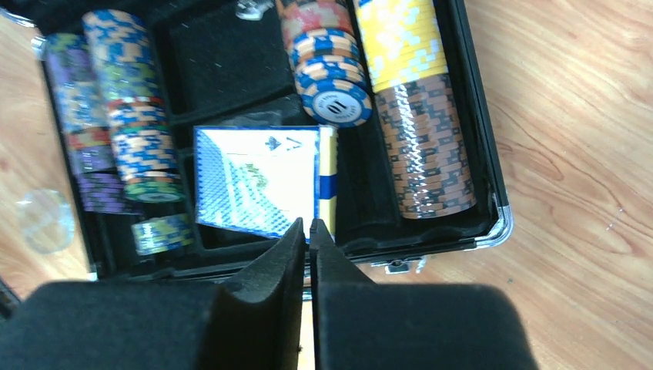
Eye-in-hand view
[request] So is the surface at (172, 113) further from the camera than 33 cm, would you say?
[reply] no
[request] So is the surface at (303, 85) further from the camera than 10 cm, would you say?
[reply] yes
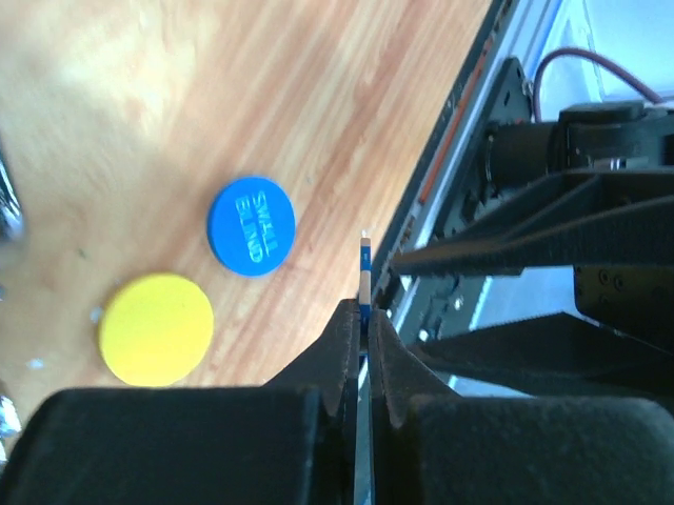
[request] So is the surface at (580, 347) further from the camera than 8 cm, would you say?
[reply] yes
[request] So is the surface at (194, 76) further from the camera than 40 cm, would you say?
[reply] no
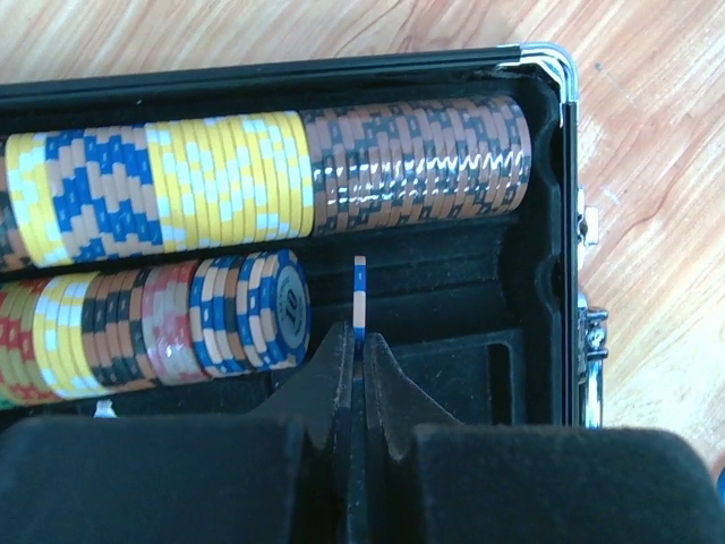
[request] So is the surface at (634, 209) further from the camera than 11 cm, would you say?
[reply] yes
[request] So is the surface at (719, 304) further from the camera than 10 cm, would you say?
[reply] yes
